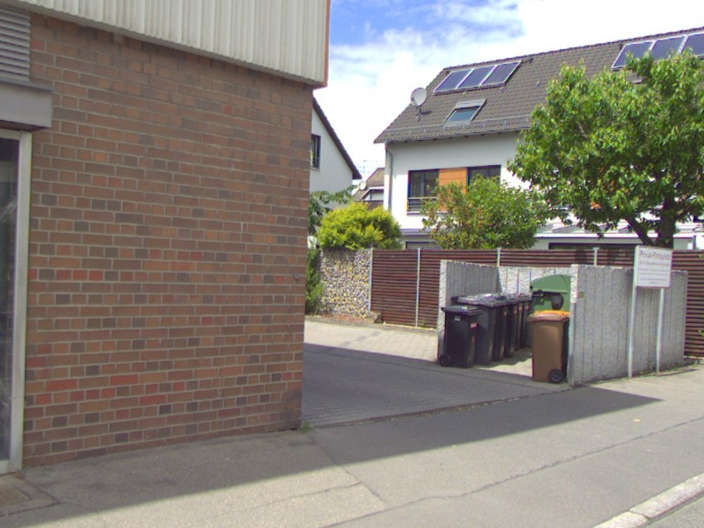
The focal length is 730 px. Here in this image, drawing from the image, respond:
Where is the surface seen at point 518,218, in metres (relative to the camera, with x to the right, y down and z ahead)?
(4.78, -1.27, 22.33)

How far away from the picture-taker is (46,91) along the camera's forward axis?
4.42m

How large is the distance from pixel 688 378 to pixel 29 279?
9.77 meters

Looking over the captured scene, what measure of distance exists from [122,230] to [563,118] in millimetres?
12387

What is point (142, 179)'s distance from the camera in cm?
533

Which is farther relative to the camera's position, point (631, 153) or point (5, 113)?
point (631, 153)

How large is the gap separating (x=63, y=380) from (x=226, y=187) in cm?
197

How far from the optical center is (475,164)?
1164 inches

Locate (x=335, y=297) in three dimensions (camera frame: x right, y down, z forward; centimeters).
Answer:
(-48, 88, 1985)

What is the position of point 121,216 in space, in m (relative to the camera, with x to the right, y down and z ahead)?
(-1.69, -0.34, 5.20)

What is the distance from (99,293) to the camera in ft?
16.7

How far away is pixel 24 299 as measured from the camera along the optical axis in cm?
468

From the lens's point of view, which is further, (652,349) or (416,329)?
(416,329)

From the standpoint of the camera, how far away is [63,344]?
16.1ft

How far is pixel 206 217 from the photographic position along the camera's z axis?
18.9 ft

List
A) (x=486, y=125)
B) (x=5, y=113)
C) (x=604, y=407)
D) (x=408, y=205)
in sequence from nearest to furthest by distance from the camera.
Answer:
(x=5, y=113)
(x=604, y=407)
(x=486, y=125)
(x=408, y=205)

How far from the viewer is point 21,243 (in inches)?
183

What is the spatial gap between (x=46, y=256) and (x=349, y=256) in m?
14.9

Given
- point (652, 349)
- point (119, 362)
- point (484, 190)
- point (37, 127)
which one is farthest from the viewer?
point (484, 190)

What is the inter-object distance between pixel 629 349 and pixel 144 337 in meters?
8.39

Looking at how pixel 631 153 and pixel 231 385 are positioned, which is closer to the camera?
pixel 231 385

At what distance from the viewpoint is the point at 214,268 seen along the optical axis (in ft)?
19.0

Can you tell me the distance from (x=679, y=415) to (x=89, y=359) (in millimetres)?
6462
